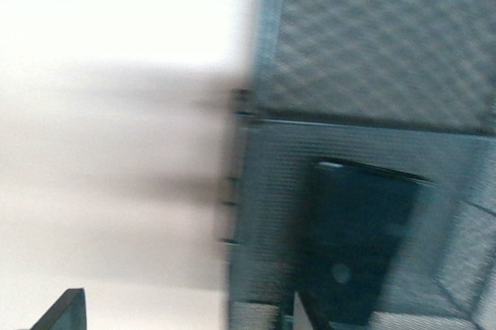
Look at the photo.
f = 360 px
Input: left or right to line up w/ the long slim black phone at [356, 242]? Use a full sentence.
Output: To grasp the long slim black phone at [356, 242], the jaws have to slide right.
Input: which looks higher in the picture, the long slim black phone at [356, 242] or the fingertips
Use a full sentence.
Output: In the picture, the long slim black phone at [356, 242] appears higher than the fingertips.
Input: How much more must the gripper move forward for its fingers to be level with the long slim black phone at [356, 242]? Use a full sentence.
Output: To be level with the long slim black phone at [356, 242], the gripper must still advance 10.1 centimetres.
